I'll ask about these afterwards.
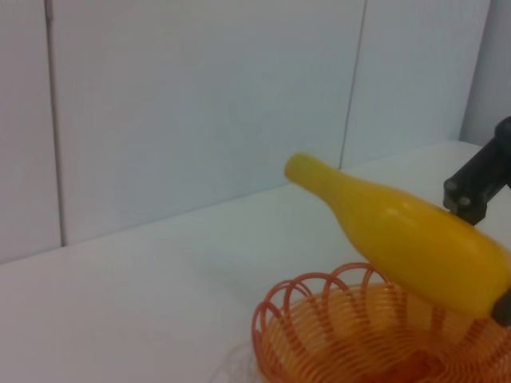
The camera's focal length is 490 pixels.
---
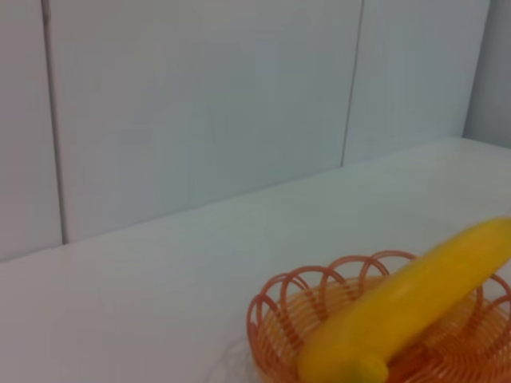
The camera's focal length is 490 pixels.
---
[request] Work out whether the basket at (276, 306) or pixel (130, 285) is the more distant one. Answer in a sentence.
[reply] Comparing pixel (130, 285) and the basket at (276, 306), the more distant object is pixel (130, 285).
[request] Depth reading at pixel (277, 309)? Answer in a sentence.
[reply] Looking through the camera, pixel (277, 309) is about 28.7 centimeters away.
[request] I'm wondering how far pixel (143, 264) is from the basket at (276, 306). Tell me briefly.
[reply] Straight-line distance, the basket at (276, 306) to pixel (143, 264): 14.7 centimeters.
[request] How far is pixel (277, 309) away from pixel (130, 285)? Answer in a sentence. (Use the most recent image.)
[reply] Pixel (130, 285) lies at a distance from pixel (277, 309) of about 13.0 centimeters.
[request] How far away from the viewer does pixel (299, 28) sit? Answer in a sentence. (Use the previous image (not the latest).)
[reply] The distance from the camera to pixel (299, 28) comes out to 52.1 centimeters.
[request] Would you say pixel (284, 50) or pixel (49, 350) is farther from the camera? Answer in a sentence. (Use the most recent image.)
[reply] Of pixel (284, 50) and pixel (49, 350), the one with the larger depth is pixel (284, 50).
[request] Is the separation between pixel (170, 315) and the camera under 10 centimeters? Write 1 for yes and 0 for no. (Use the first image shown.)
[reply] 0
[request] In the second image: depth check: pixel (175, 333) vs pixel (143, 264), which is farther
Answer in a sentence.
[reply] Between pixel (175, 333) and pixel (143, 264), the object deeper in the scene is pixel (143, 264).
